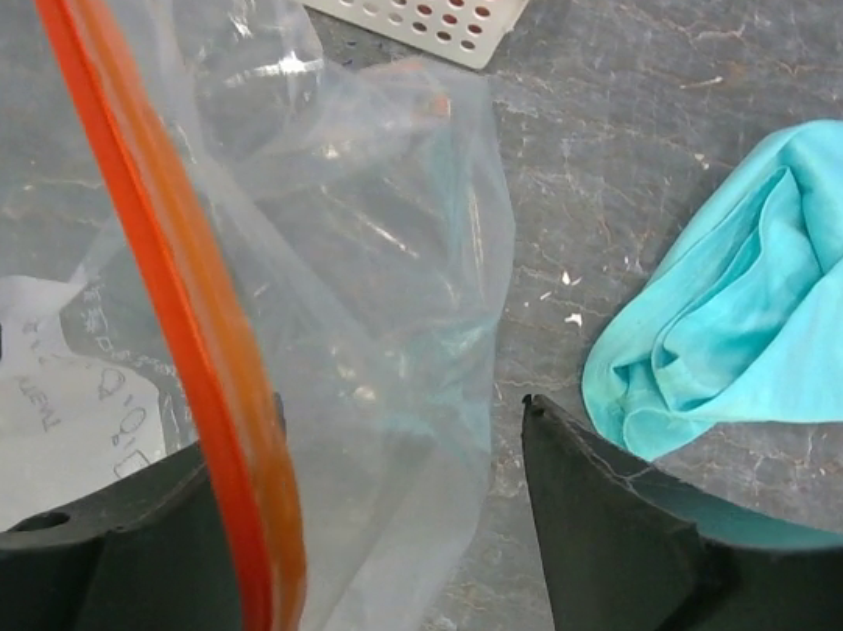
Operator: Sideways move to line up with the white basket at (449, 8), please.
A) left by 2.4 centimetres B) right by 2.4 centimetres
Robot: B)
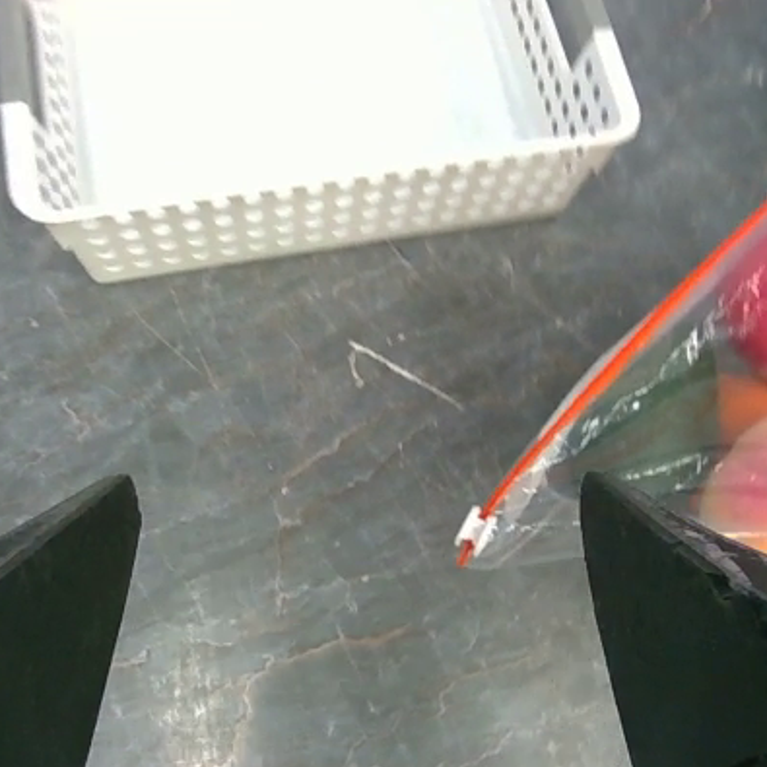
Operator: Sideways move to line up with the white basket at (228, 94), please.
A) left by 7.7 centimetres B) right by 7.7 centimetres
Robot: A)
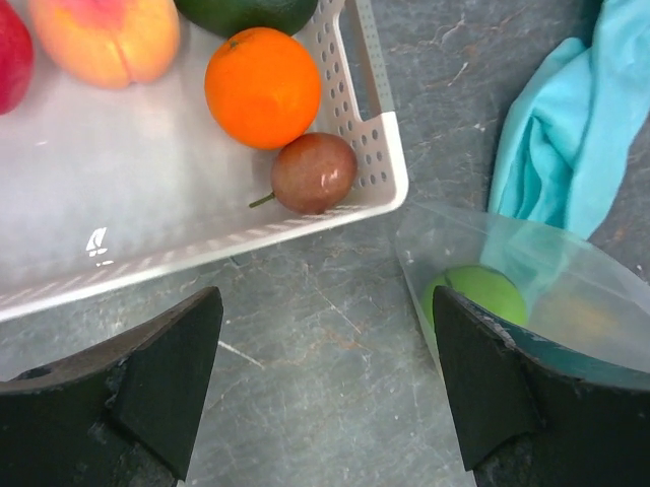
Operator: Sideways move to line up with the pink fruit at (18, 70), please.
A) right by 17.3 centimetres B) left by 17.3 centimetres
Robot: B)
